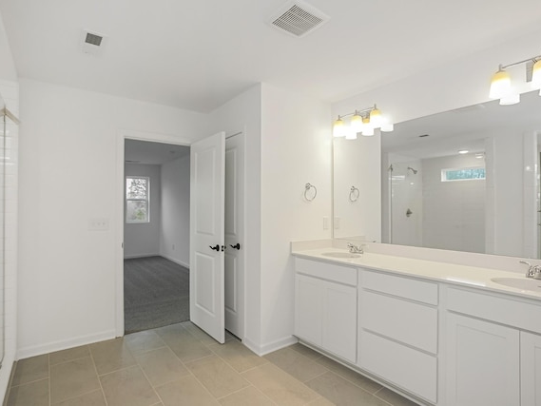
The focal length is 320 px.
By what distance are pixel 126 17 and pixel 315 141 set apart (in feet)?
6.27

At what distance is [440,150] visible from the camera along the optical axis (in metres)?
2.52

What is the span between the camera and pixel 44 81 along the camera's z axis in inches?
111

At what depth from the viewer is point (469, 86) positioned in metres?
2.24

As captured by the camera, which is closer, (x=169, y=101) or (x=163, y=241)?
(x=169, y=101)

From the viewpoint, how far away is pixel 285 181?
297cm

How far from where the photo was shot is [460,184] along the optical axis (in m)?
2.41

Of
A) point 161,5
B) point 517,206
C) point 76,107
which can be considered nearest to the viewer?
point 161,5

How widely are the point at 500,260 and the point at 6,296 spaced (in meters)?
3.65

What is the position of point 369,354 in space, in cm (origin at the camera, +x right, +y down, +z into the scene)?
(72, 110, 228)

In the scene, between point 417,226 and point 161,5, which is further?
point 417,226

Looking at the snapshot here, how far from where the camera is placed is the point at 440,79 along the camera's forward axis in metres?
2.41

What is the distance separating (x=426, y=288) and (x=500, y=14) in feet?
5.50

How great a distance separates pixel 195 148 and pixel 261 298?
177 centimetres

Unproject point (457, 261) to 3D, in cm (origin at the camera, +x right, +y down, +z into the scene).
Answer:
(140, 44, 232)

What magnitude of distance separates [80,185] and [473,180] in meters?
3.38

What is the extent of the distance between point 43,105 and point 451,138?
11.4 feet

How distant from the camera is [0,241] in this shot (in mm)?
2375

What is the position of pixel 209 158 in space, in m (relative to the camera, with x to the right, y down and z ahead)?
(-0.62, -0.46, 3.25)

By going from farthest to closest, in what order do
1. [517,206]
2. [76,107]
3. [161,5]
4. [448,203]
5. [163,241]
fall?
[163,241]
[76,107]
[448,203]
[517,206]
[161,5]

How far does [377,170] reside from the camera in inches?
115

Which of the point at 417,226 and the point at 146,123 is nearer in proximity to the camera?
the point at 417,226

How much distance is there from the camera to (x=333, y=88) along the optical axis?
9.65ft
